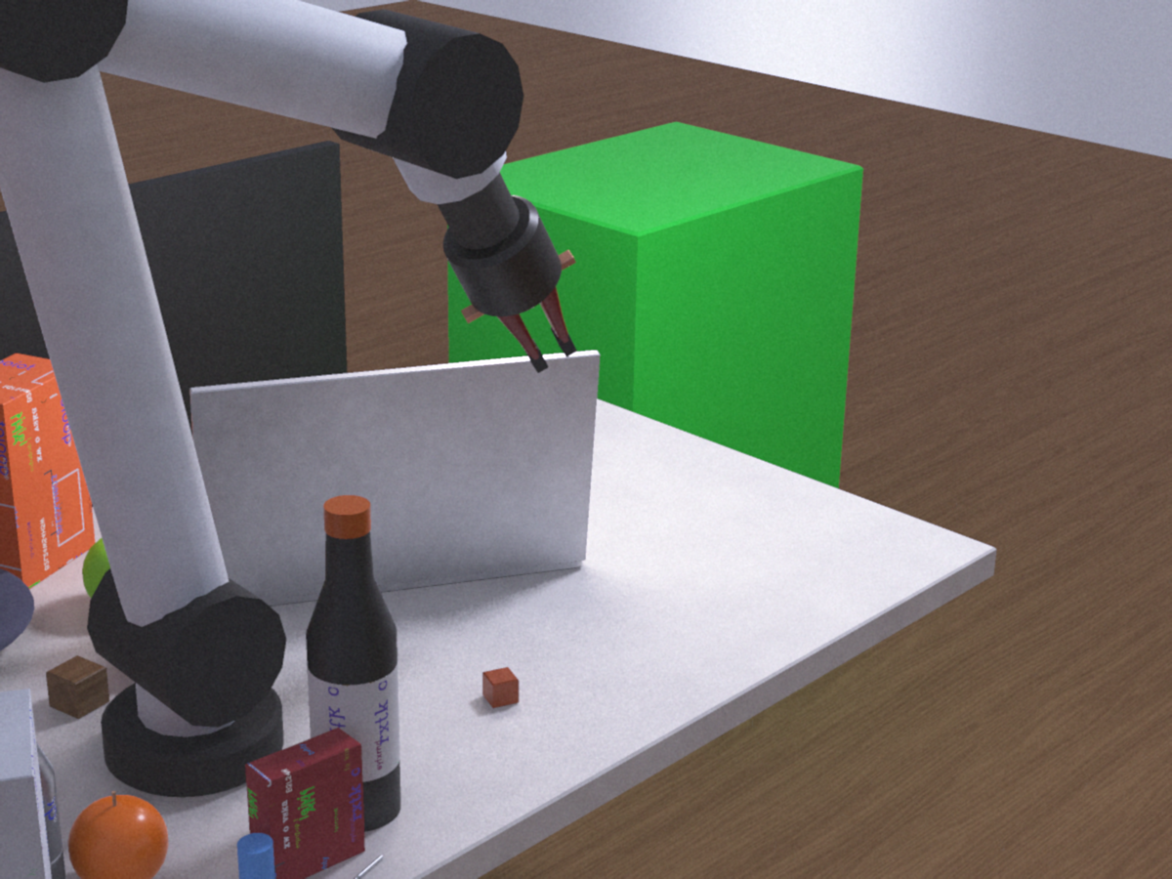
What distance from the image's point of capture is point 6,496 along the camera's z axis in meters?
1.567

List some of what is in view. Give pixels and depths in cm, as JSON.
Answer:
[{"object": "box", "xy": [309, 803], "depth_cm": 122.7}, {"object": "cube", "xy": [500, 687], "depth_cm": 143.9}]

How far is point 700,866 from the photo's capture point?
7.607 feet

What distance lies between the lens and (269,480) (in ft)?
4.992

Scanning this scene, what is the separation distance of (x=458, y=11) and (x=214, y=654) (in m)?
6.245

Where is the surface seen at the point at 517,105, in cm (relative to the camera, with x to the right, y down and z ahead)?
(-4.7, -22.7, 130.3)

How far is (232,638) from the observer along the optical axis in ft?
4.290

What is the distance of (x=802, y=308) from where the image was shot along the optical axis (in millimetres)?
2625

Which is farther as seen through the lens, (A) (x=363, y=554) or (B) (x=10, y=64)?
(A) (x=363, y=554)

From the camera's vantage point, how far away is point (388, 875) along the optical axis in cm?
125.1

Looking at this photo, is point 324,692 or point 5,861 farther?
point 324,692

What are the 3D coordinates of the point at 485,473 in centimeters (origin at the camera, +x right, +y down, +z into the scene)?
(-8.3, 2.8, 157.9)

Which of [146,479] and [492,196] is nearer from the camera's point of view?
[146,479]

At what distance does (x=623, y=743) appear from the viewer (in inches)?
55.22

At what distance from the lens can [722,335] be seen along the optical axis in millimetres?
2509

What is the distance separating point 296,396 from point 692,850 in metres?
1.075

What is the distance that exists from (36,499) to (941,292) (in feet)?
9.945

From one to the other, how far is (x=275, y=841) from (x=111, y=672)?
324 mm
